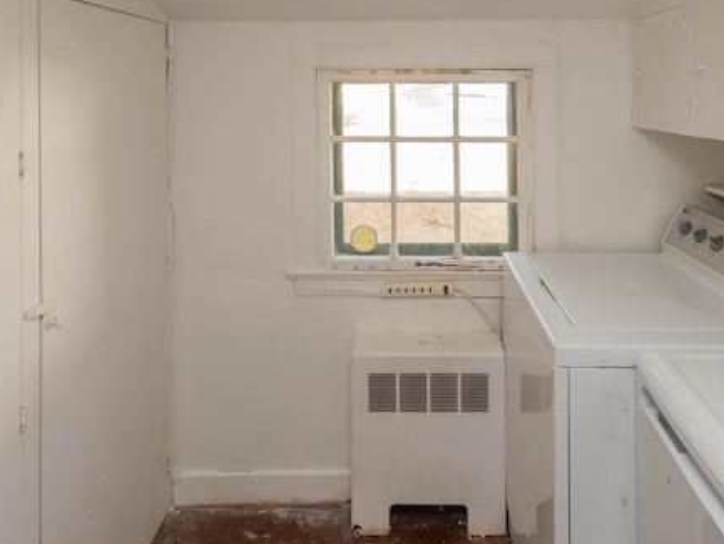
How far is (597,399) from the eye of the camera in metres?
1.50

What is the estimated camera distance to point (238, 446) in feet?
9.34

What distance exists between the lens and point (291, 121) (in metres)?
2.74

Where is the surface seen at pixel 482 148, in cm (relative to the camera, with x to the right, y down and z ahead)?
(47, -48, 279)

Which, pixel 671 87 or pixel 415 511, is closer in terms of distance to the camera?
pixel 671 87

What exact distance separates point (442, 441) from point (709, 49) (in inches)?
58.1

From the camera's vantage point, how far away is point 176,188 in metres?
2.77

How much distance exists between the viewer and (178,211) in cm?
278

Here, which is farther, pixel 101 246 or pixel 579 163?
pixel 579 163

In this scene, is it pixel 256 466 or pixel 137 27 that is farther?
pixel 256 466

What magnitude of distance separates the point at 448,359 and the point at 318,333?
0.56 m

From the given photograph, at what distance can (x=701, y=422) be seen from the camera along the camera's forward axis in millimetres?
1137

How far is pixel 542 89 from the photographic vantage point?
2.64 meters

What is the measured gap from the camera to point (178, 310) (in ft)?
9.25

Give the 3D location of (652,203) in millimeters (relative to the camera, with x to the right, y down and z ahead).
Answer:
(1074, -253, 2626)

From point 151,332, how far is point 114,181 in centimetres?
58

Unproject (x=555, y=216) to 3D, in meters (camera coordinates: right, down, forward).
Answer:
(0.72, -0.21, 2.67)

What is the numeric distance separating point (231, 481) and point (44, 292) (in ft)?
4.29

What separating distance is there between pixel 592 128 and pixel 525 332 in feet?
3.41

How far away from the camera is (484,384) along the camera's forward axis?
8.17ft

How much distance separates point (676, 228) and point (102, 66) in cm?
192
